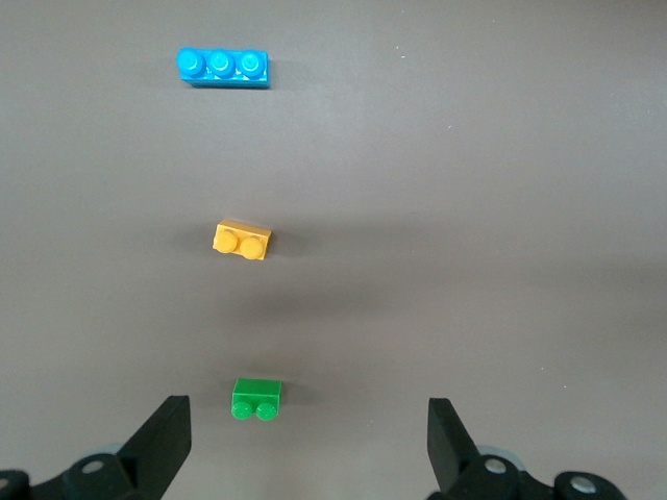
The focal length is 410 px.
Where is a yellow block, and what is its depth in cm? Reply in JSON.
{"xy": [246, 240], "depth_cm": 47.5}
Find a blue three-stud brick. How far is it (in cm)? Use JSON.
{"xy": [225, 68], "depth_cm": 43.5}
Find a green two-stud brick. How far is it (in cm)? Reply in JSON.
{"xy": [255, 396], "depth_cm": 53.8}
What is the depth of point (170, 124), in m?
0.484
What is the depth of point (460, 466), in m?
0.120
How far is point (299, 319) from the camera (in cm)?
55.7
